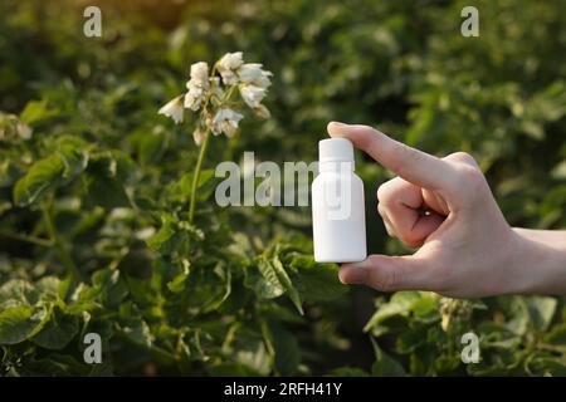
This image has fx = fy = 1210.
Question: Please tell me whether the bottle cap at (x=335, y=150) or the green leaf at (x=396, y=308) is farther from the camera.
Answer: the green leaf

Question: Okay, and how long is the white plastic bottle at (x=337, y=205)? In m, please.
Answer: approximately 0.072m

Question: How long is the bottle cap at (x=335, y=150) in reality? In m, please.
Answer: approximately 0.020m

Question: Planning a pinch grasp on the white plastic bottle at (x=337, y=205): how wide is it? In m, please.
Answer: approximately 0.030m

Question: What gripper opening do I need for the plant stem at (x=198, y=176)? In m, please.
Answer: approximately 0.004m

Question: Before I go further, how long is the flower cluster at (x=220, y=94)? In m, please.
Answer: approximately 0.069m

